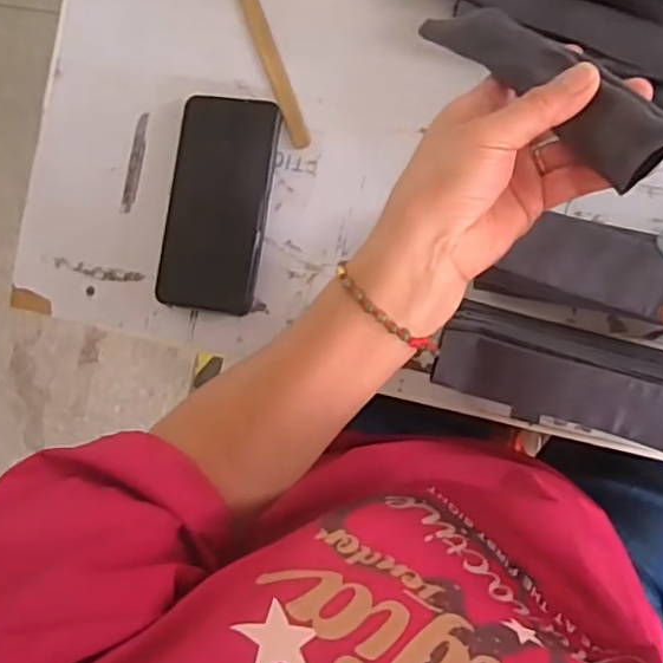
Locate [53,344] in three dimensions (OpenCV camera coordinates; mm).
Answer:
(-583, 32, 1424)

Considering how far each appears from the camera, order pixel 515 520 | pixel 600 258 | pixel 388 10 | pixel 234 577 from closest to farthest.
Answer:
pixel 234 577, pixel 515 520, pixel 600 258, pixel 388 10

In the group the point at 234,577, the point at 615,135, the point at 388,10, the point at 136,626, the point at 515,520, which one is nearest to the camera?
the point at 136,626

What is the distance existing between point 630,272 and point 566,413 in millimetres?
102

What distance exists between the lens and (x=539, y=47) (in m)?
0.355

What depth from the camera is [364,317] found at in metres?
0.341

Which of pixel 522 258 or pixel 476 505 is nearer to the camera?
pixel 476 505

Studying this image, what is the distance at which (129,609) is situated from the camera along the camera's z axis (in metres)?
0.263

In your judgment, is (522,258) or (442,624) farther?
(522,258)

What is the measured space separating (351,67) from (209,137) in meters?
0.122

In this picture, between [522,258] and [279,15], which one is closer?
[522,258]

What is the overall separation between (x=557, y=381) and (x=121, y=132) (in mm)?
393

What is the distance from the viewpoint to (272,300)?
0.534m

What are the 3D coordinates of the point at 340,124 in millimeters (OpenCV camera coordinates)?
(8, -157, 526)

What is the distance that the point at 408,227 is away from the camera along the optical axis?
332 mm

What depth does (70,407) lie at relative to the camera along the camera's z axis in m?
1.426

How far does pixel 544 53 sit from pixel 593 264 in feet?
0.480

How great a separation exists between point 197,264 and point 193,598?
309mm

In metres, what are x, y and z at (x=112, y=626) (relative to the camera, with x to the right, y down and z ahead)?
(-0.084, 0.114, 0.252)

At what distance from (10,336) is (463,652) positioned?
4.779ft

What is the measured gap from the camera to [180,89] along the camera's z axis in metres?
0.549

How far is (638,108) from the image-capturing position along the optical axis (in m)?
0.321

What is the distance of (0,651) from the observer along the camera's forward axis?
8.79 inches
